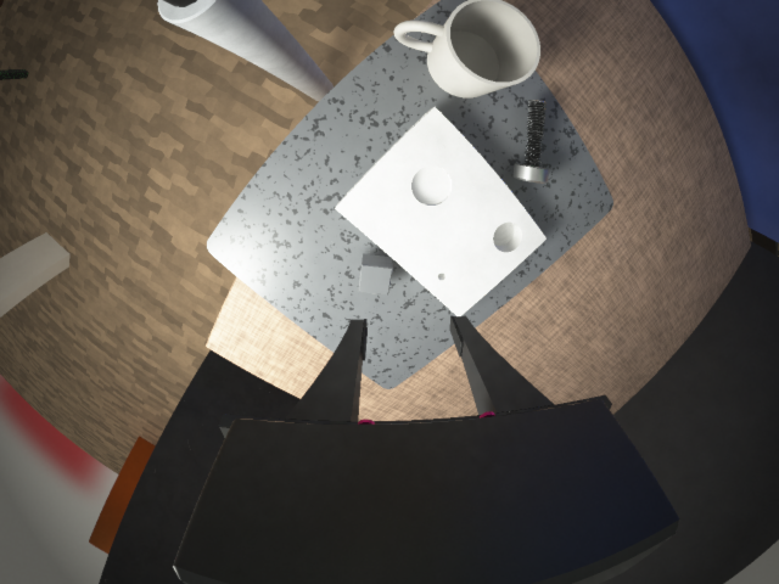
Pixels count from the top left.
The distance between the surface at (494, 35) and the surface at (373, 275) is 27.4 cm.
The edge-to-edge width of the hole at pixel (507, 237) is 3.4 cm.
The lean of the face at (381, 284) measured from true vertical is 90°.
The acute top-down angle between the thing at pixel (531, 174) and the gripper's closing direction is 87°.
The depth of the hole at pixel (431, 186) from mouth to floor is 0.6 cm.
